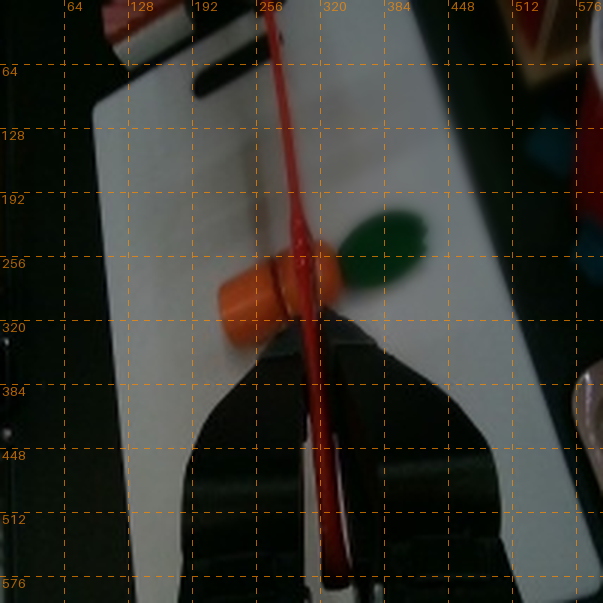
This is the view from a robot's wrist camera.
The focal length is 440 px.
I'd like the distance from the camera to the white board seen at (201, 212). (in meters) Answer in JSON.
{"result_m": 0.356}
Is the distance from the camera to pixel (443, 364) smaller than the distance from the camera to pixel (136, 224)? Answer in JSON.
{"result": true}
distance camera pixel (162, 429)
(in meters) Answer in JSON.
{"result_m": 0.331}
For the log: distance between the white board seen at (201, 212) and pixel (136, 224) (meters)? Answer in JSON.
{"result_m": 0.062}
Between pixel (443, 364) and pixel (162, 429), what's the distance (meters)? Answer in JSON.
{"result_m": 0.205}
